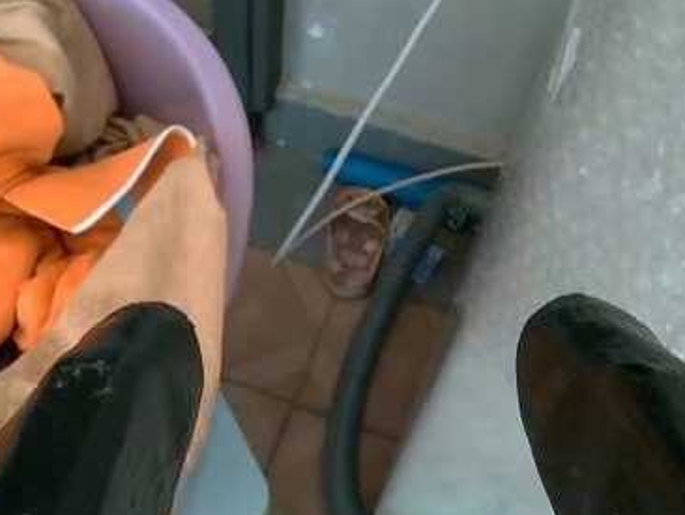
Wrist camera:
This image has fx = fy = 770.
> I want to know how far the surface at (582, 218) is from the camera. (in cm) Digits only.
29.8
> Looking at this photo, what's the depth of the surface at (491, 79), in cm? Digits only.
91.3
> So how far away from us is the surface at (120, 12) in this picture, in cm? Digits only.
34.7
> Check: the surface at (107, 278) nearer than 20 cm to camera?
No.
> Does the surface at (113, 416) fall at a range of less than 3.7 cm from the camera?
No.
> What's the camera's distance to the surface at (569, 227), in cm? Digits only.
30.7
> What's the depth to the surface at (667, 463), in cm? Digits only.
6.7
